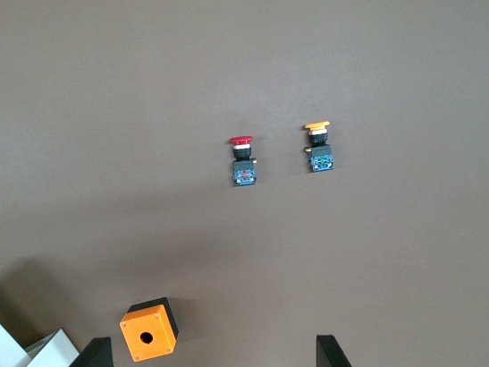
(1) Horizontally speaking, is the red-capped button located at (x=244, y=139) right of the tool tip?
Solution: Yes
(2) If I'm looking through this camera, how far away is the red-capped button located at (x=244, y=139)?
Solution: 21.7 inches
(3) As viewed from the wrist camera, by how much is the red-capped button located at (x=244, y=139) above or below the gripper's line?
Solution: Up: 5.4 inches
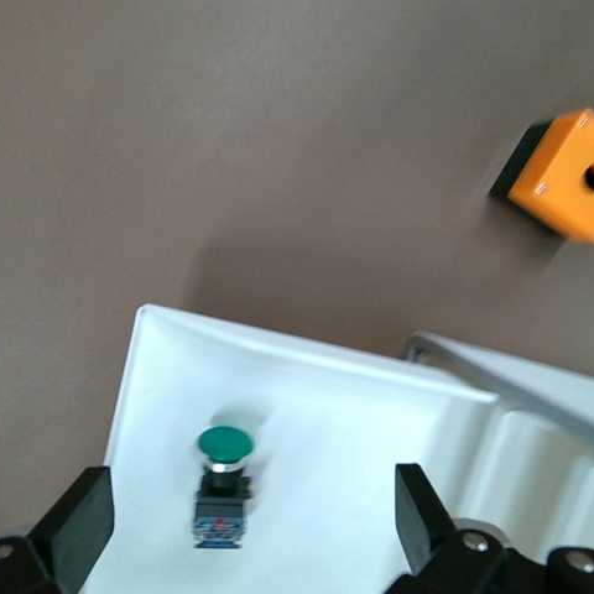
(4) Horizontally speaking, is the orange box located at (x=583, y=176) right of the tool tip?
Solution: Yes
(5) If I'm looking through this camera, how far away is the orange box located at (x=583, y=176)?
Solution: 14.5 inches
(6) As viewed from the wrist camera, by how much is the orange box located at (x=583, y=176) above or below the gripper's line?
Solution: Up: 5.1 inches
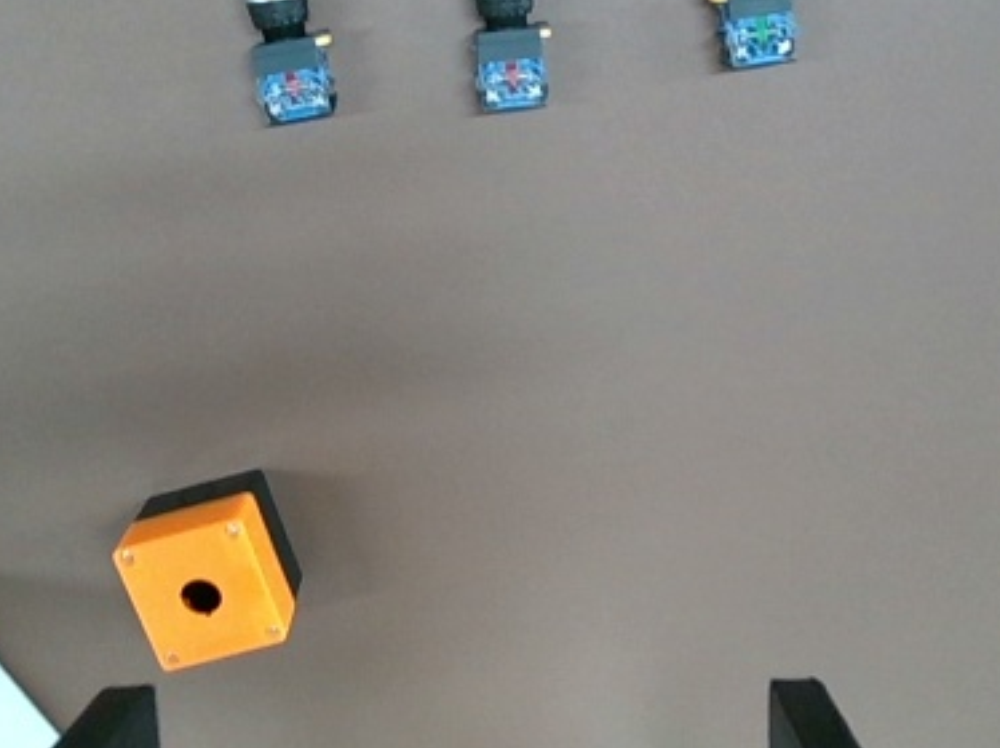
(7) Horizontally speaking, is the orange box located at (x=209, y=567) right of the tool tip?
Solution: No
(8) If I'm looking through this camera, how far away is the orange box located at (x=209, y=567)?
Solution: 21.5 inches
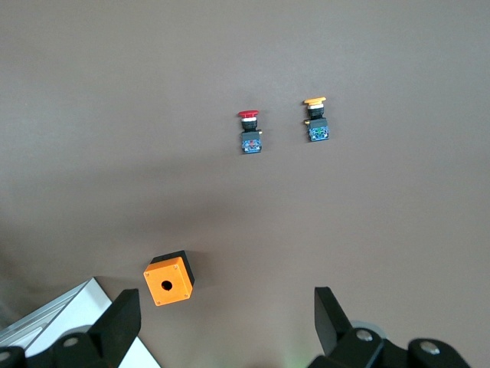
(9) Horizontally speaking, is the red-capped button located at (x=250, y=113) right of the tool tip?
Solution: Yes
(10) If I'm looking through this camera, how far away is the orange box located at (x=169, y=277)?
Solution: 22.6 inches
